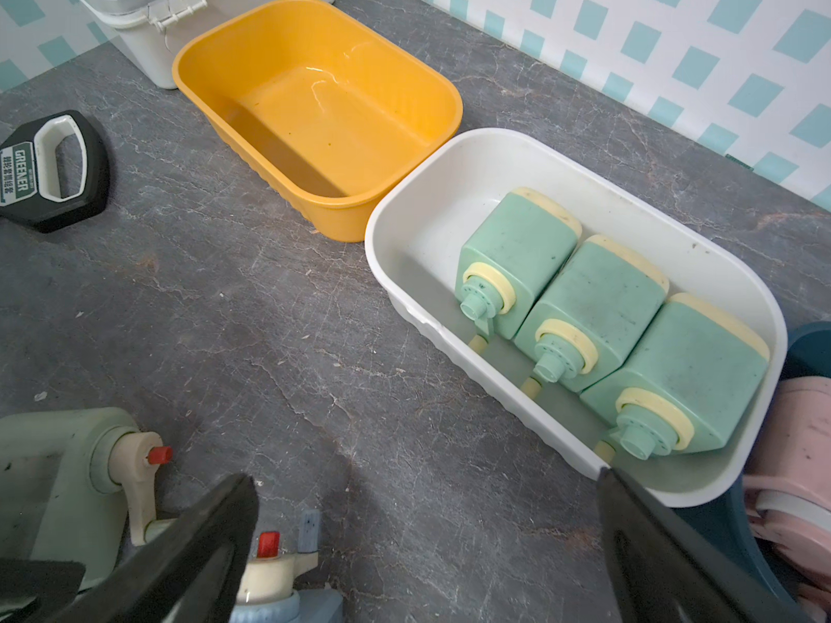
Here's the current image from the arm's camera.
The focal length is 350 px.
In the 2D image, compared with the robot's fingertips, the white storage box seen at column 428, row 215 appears higher.
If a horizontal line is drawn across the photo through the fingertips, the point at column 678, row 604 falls below it.
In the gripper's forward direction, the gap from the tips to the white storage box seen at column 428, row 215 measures 9.0 in.
